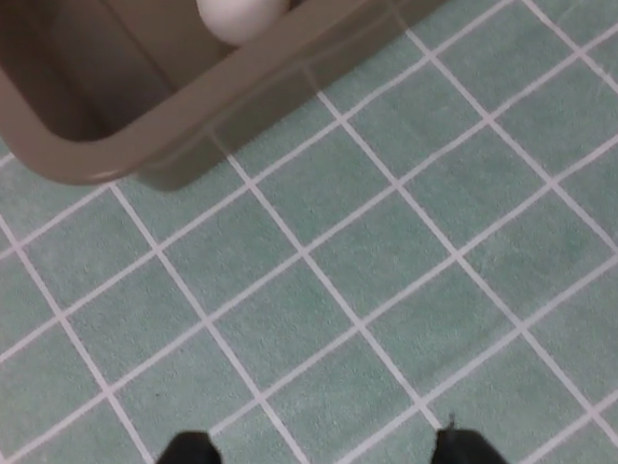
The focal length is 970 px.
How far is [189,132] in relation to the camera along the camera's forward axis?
32.7 centimetres

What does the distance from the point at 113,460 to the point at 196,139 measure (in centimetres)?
12.8

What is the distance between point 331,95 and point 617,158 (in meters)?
0.12

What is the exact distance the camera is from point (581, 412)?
0.36 m

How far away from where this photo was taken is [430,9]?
428 mm

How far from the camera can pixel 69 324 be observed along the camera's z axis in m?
0.40

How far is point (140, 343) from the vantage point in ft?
1.29

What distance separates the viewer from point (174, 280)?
1.316ft

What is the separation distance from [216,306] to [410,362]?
0.08 metres

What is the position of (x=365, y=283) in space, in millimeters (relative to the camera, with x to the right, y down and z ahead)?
(22, 21, 389)

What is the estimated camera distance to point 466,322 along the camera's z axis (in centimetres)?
37.7

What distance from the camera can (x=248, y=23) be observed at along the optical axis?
41.8 centimetres

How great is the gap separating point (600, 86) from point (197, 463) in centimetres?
34.4

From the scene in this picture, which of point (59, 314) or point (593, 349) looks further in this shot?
point (59, 314)

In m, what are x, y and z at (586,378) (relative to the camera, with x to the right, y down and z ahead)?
(0.103, 0.055, 0.363)

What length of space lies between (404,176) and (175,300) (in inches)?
4.24

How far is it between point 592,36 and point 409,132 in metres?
0.09

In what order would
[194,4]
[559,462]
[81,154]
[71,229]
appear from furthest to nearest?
[194,4], [71,229], [559,462], [81,154]

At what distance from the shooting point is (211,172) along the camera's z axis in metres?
0.42

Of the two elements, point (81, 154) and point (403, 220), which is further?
point (403, 220)

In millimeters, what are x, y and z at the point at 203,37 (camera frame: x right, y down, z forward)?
(-48, -88, 443)

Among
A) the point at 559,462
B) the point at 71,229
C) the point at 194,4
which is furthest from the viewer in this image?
the point at 194,4

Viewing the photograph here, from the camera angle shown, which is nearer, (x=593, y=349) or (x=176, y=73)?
(x=593, y=349)
